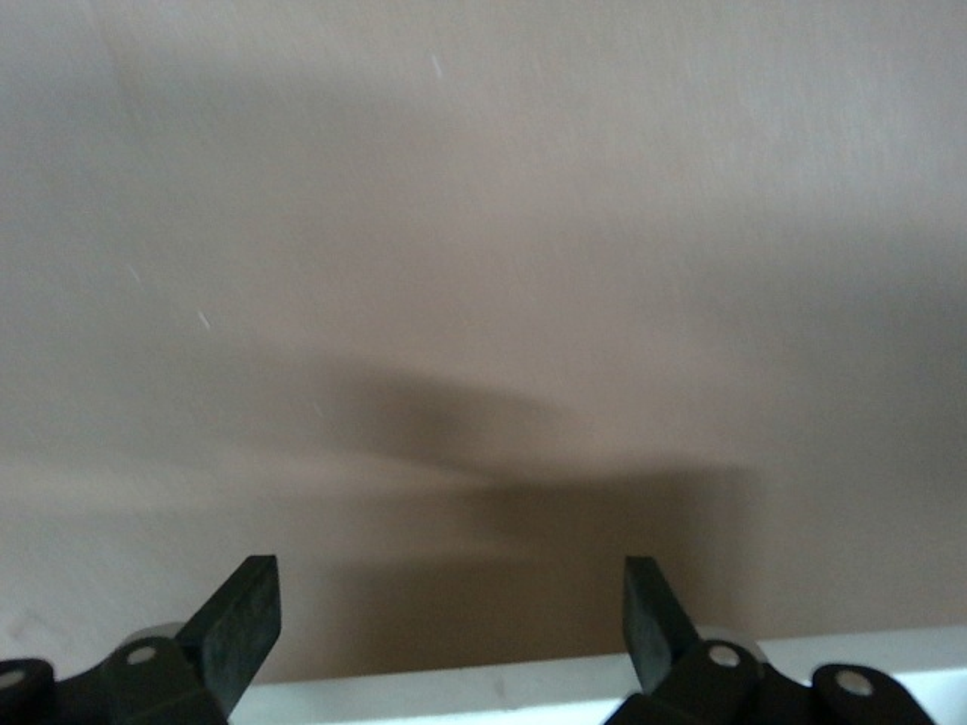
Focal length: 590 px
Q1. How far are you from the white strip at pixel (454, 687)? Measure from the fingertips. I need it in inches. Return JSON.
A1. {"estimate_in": 1.0}

